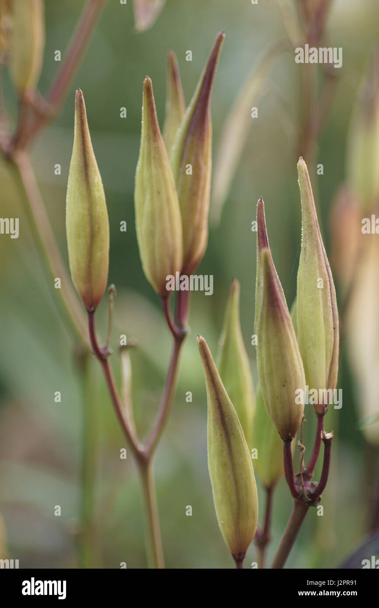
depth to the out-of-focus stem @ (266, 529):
33.3 centimeters
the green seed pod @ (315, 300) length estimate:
8.1 centimeters
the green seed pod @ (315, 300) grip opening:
1.2 centimeters
